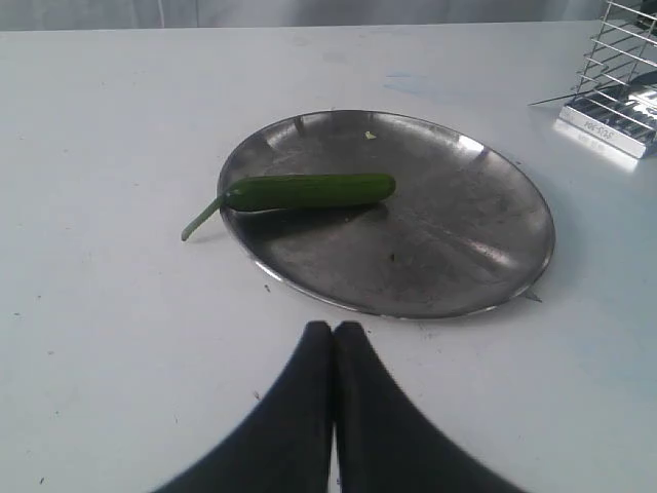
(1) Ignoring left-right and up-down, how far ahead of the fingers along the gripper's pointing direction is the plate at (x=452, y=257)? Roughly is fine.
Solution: approx. 0.21 meters
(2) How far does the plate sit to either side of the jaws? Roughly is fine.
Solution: 0.08 meters to the right
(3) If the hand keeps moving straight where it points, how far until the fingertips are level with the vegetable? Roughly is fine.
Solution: approx. 0.23 meters
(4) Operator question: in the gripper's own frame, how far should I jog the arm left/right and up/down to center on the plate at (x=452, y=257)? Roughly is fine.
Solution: 0.08 meters to the right, 0.07 meters down
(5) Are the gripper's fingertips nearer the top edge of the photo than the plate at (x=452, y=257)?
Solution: no
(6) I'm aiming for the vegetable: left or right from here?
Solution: left
